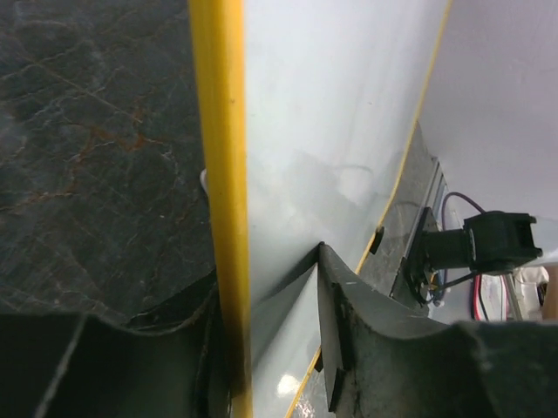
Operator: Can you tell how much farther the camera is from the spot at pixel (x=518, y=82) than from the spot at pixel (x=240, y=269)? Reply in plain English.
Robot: Depth-wise, the spot at pixel (x=518, y=82) exceeds the spot at pixel (x=240, y=269) by 558 mm.
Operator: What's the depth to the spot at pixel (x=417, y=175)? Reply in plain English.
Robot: The spot at pixel (x=417, y=175) is at a depth of 635 mm.
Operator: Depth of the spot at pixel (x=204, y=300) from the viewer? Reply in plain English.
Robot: The depth of the spot at pixel (x=204, y=300) is 87 mm.
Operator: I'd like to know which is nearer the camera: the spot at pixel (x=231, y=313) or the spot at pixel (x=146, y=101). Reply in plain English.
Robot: Comparing the spot at pixel (x=231, y=313) with the spot at pixel (x=146, y=101), the nearer to the camera is the spot at pixel (x=231, y=313).
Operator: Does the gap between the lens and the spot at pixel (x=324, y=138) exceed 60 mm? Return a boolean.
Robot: true
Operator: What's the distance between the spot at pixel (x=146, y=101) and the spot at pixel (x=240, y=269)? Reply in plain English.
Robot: From the spot at pixel (x=146, y=101) to the spot at pixel (x=240, y=269) it is 166 mm.
